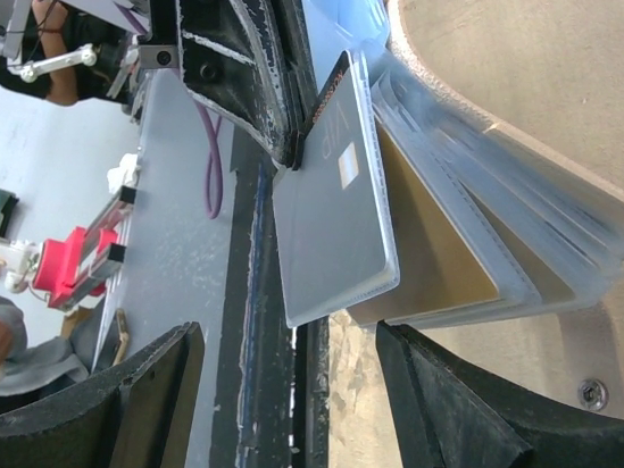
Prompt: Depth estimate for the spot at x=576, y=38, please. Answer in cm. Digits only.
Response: 23

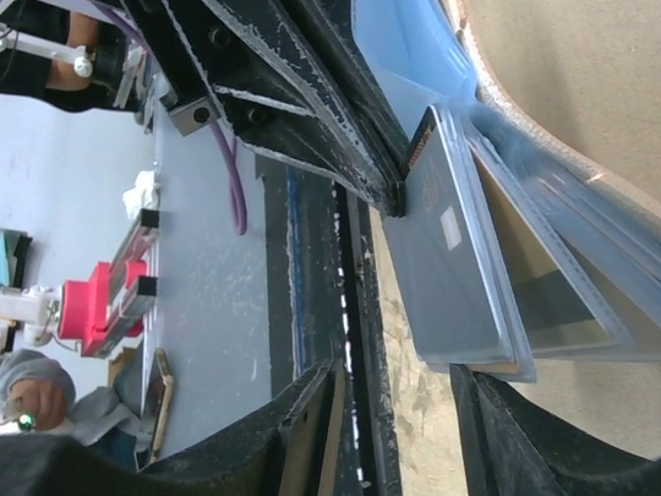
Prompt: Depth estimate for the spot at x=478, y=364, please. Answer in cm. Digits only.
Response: 12

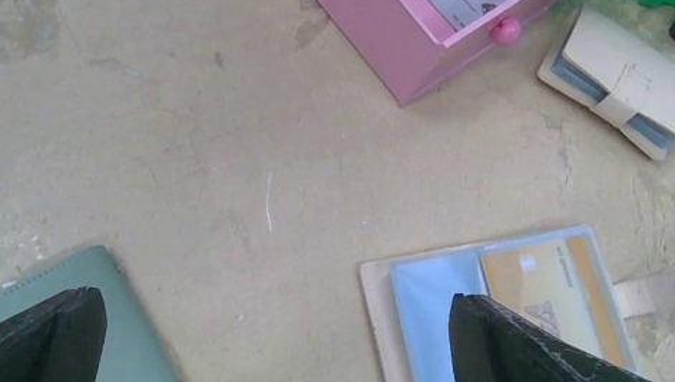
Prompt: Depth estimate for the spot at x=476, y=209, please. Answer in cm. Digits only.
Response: 40

